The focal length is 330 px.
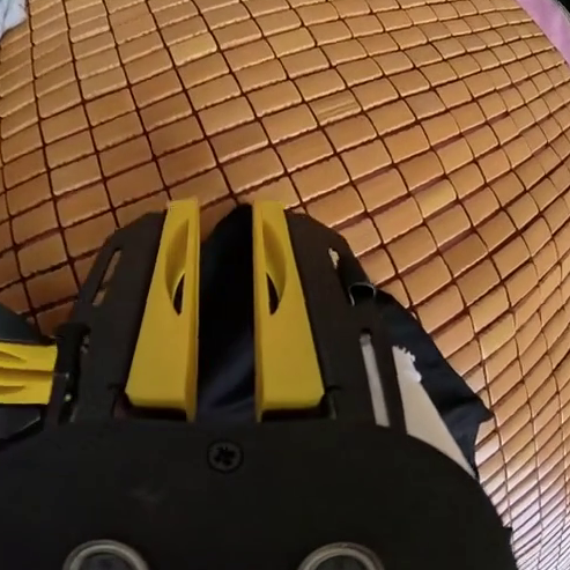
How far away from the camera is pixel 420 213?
0.864 ft

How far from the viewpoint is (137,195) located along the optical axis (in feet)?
0.74

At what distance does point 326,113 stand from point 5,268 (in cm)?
30.3

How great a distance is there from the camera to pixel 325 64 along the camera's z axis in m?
0.25

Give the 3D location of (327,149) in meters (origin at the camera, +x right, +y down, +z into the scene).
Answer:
(0.038, -0.107, 0.250)

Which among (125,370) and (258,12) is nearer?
(125,370)

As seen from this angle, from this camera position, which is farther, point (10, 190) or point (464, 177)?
point (464, 177)

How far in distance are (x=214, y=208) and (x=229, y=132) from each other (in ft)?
0.21

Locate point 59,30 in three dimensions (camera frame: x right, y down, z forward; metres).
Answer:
(-0.228, -0.253, 0.209)

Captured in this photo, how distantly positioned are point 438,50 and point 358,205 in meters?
0.22

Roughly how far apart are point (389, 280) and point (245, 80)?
206 mm

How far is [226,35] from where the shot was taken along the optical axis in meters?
0.24

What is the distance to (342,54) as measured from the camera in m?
0.26

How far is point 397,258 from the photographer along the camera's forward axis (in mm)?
258

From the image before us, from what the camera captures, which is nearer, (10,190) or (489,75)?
(10,190)

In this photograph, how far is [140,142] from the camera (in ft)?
0.74

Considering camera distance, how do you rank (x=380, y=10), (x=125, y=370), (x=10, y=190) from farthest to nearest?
(x=380, y=10) → (x=10, y=190) → (x=125, y=370)

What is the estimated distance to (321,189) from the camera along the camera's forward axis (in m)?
0.25

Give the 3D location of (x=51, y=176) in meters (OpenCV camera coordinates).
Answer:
(-0.191, -0.081, 0.211)

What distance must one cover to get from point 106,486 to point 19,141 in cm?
30.3

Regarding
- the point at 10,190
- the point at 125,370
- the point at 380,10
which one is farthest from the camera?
the point at 380,10

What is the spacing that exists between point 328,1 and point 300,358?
1.179 feet

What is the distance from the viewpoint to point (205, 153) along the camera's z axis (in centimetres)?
23.4
